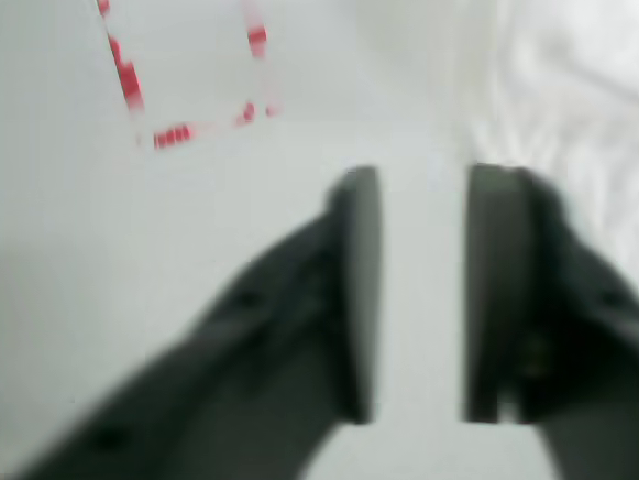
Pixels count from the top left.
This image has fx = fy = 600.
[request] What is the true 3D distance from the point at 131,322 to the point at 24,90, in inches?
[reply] 6 in
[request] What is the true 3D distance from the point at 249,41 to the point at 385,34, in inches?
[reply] 3 in
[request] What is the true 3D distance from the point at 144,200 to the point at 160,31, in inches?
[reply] 3 in
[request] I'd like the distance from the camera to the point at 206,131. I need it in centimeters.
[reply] 32 cm
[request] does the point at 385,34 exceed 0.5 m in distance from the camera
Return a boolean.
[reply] false
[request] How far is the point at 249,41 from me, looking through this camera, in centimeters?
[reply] 31 cm
